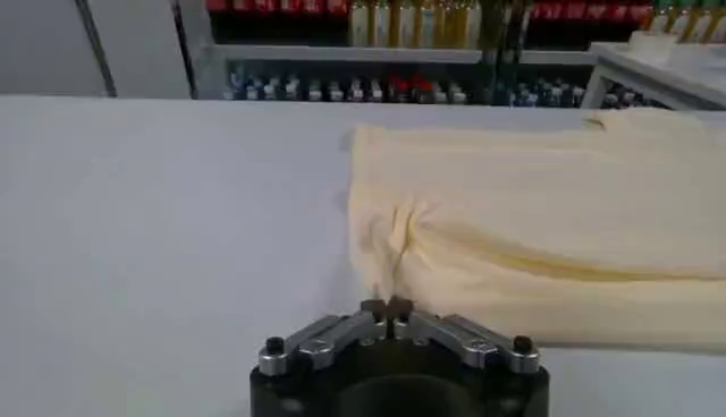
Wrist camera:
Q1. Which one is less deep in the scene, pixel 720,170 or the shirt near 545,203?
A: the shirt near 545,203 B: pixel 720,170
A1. A

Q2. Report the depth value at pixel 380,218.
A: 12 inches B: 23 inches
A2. A

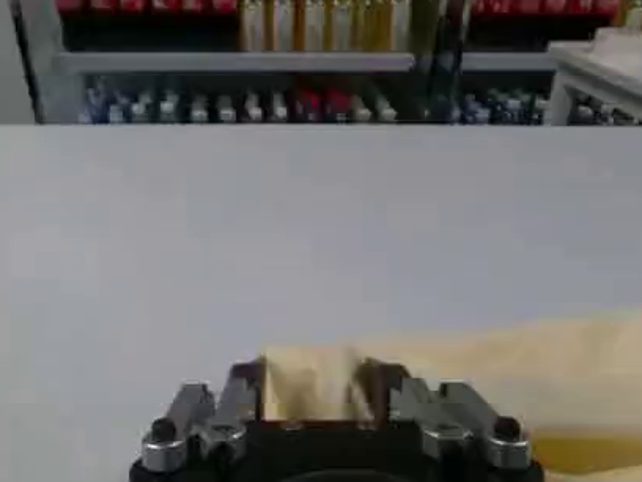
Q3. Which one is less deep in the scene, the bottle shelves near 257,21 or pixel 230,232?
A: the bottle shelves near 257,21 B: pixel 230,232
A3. B

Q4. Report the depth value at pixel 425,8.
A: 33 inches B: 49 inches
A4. B

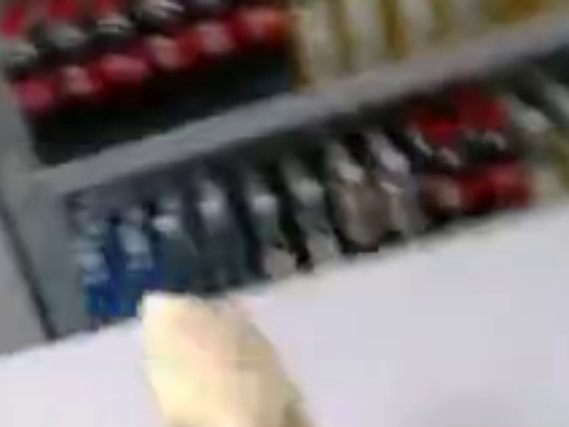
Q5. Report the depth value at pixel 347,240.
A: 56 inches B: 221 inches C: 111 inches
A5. A

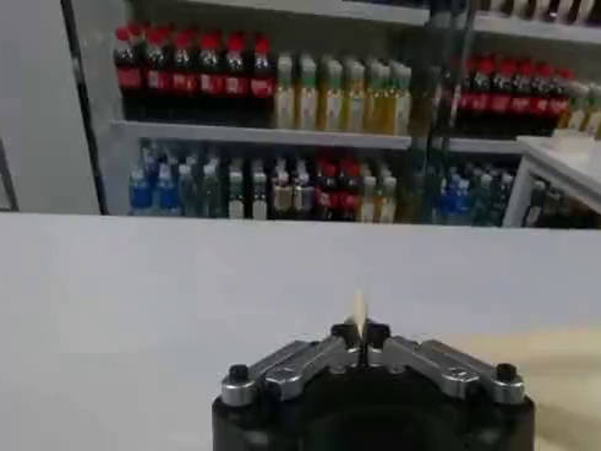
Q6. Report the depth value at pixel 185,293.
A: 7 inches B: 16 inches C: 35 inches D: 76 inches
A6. B

